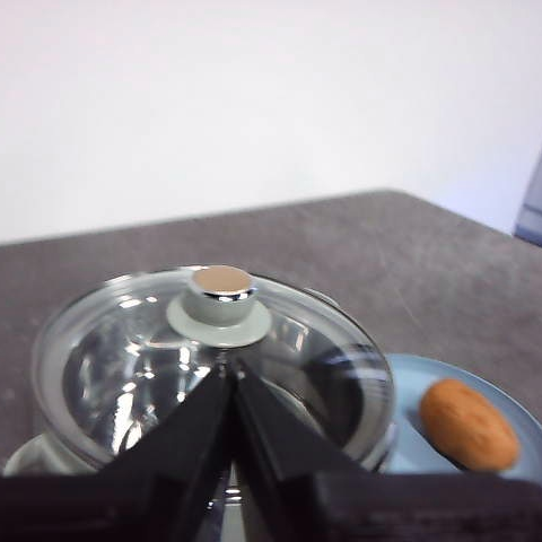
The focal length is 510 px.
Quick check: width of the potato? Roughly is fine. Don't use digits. Sixty-one millimetres.
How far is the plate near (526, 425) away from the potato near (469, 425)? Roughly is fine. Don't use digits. Ninety-seven millimetres.
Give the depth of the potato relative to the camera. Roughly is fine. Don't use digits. Four hundred forty-three millimetres.
